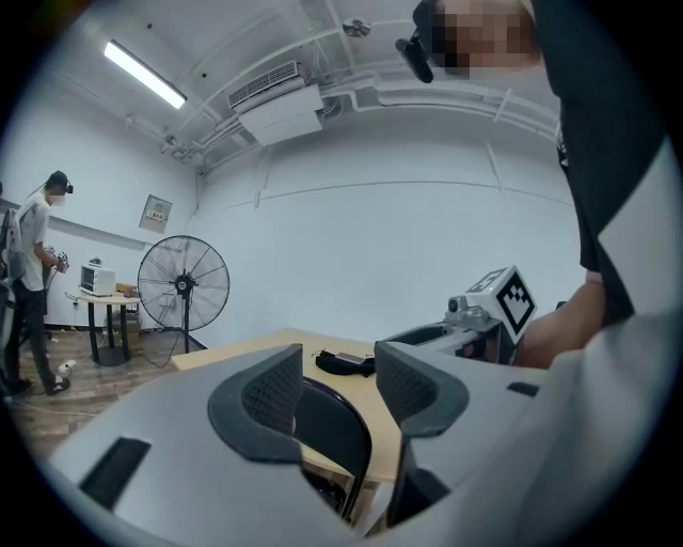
Measured in 3D, the distance from the surface at 318,137 to the surface at 270,221 is 1.31 metres.
The surface at 270,221 appears at a camera distance of 1.77 metres.
Measured from the camera, the farther of the surface at 342,159 and the surface at 221,214 is the surface at 221,214.
Measured from the camera, the farther of the surface at 435,274 and the surface at 318,137 is the surface at 318,137.
From the lens, the surface at 282,182 is about 1.82 metres away.
The photo places the surface at 250,248 at a depth of 1.80 metres.
From the surface at 282,182 to the surface at 221,214 it is 1.21 metres.
As the crow flies, the surface at 250,248 to the surface at 435,274 is 1.99 metres.
